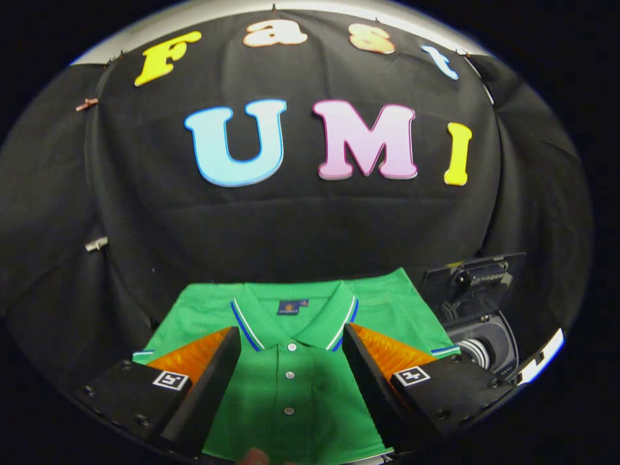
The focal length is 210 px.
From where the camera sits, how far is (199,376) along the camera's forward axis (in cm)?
6.6

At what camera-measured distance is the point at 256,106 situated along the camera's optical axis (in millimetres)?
542

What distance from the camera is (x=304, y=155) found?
25.33 inches

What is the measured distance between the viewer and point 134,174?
0.542 meters

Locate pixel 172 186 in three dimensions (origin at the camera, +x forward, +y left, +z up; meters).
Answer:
(0.603, 0.466, 0.187)

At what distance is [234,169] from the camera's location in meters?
0.620

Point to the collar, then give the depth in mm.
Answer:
[292,316], 241 mm

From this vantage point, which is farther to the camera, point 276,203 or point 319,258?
point 319,258

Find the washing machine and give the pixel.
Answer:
(484, 352)

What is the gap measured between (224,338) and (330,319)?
0.471 ft

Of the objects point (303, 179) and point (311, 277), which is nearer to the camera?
point (303, 179)

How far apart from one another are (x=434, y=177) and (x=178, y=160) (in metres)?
0.940

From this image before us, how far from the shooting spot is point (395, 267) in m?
0.855

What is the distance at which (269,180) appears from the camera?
66.1 centimetres

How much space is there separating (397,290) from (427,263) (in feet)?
2.364

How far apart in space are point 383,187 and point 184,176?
69.4 cm

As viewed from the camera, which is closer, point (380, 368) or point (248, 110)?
point (380, 368)

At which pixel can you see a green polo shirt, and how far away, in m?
[292, 387], 0.149 m

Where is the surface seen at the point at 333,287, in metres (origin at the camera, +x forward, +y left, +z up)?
(0.289, -0.034, -0.088)

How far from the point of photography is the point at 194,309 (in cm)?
25.7

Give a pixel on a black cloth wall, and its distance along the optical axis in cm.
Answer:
(286, 219), 72.6 cm
